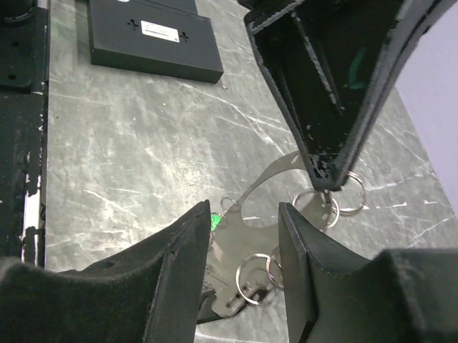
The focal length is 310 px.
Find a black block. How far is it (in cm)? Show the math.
Position in the image: (153, 38)
Edges: (89, 27), (217, 47)
Size in the image = √((217 - 89)² + (47 - 27)²) = 130 px
Physical size ≈ 15.8 cm
Distance = focal length · physical size / size in the image = 310 · 15.8 / 130 = 37.7 cm
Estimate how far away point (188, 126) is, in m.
0.379
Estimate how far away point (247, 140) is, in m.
0.421
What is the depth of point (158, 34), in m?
0.384
